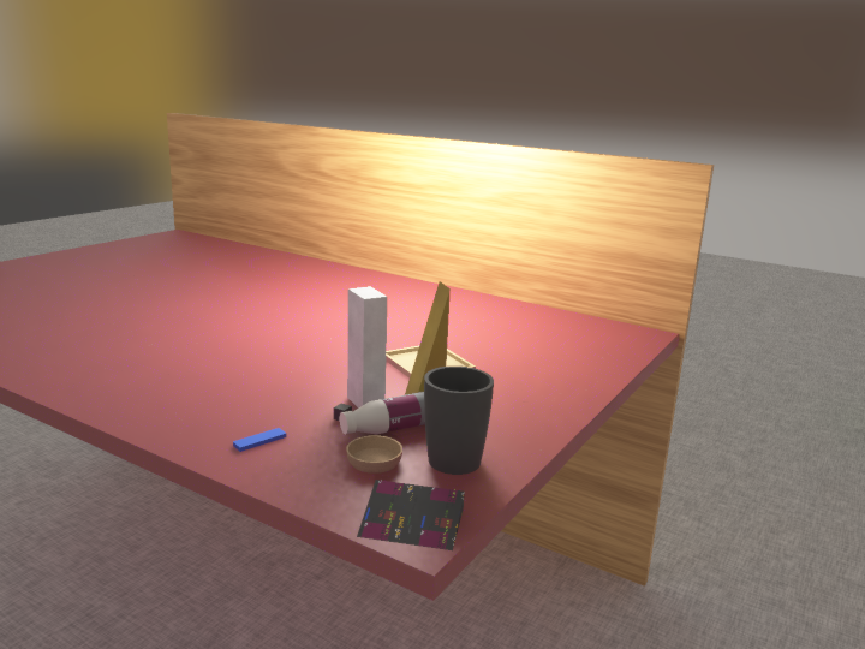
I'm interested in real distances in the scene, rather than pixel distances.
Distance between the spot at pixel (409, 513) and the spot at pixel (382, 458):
14.5 cm
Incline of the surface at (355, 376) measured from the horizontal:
90°
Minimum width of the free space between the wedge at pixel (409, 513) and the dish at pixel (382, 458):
5.0 cm
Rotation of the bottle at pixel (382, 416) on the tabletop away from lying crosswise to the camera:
28°
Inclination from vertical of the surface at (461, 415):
3°
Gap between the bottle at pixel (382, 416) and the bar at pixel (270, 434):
7.3 cm
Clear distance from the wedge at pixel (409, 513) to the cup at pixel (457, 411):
7.1 cm
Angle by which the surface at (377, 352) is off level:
90°
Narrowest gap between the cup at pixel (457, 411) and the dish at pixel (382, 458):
3.1 cm
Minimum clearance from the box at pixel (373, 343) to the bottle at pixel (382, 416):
4.3 cm
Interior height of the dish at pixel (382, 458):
1.6 cm
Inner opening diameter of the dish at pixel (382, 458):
6.8 cm
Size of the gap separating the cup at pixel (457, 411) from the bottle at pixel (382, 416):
5.5 cm
